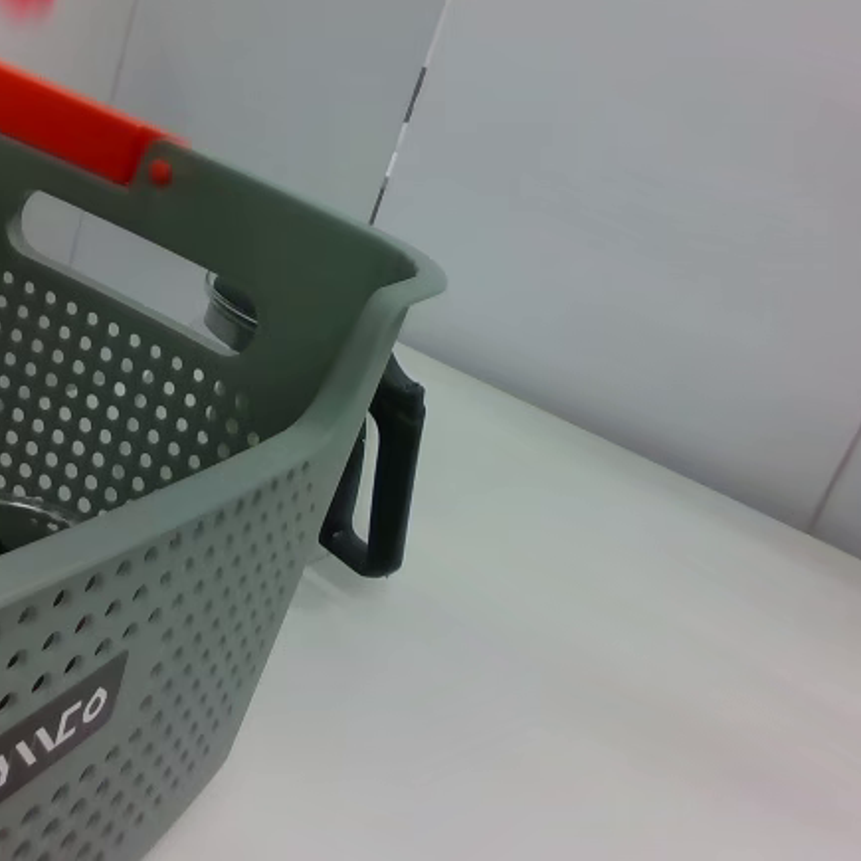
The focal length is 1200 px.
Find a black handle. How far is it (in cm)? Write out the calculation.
Position in the image: (398, 410)
Edges: (352, 569), (423, 388)
Apparent span = √((423 − 352)² + (569 − 388)²) = 194 px
Real span ≈ 9.0 cm
Distance = focal length × real span ÷ apparent span = 1200 × 9.0 ÷ 194 = 55.7 cm
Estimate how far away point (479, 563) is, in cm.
64.8
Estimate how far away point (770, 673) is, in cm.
63.5
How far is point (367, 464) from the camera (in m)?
0.611
